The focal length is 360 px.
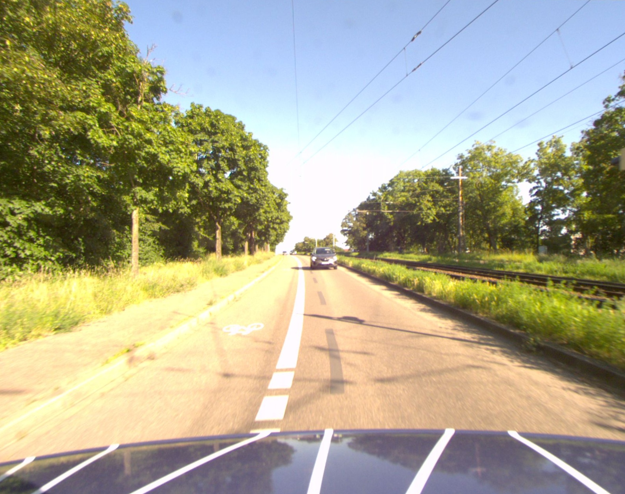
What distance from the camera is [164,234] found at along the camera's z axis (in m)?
26.2

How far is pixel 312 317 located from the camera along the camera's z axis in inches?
338

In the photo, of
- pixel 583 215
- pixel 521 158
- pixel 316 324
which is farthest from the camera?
pixel 521 158

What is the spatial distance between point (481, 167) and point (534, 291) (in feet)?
119

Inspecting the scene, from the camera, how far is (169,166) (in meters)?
11.1

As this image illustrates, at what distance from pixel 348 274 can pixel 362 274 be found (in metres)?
4.82

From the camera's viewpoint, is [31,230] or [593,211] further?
[593,211]

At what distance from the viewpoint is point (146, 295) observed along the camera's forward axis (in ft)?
34.1

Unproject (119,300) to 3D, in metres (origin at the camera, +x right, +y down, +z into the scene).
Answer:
(-4.71, 1.32, 9.06)

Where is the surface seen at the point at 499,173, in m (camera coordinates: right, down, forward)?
(23.46, -9.14, 43.42)

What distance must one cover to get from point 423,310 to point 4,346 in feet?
28.3

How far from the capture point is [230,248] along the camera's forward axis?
47.7 meters

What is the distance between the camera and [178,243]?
29.5 metres

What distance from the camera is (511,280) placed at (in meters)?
18.2

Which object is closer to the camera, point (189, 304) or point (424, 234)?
point (189, 304)

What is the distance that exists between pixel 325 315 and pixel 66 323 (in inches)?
224

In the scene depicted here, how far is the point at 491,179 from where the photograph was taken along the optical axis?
47.8 metres

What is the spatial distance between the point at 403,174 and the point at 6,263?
6506cm

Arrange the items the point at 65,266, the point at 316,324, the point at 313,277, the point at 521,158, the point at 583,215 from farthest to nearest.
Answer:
the point at 521,158, the point at 583,215, the point at 313,277, the point at 65,266, the point at 316,324

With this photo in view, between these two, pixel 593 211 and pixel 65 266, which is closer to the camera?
pixel 65 266

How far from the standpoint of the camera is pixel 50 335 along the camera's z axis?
6267mm

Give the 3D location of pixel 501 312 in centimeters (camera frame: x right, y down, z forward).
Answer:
(349, 120, 636)

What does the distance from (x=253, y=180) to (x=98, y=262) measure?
10.2 meters
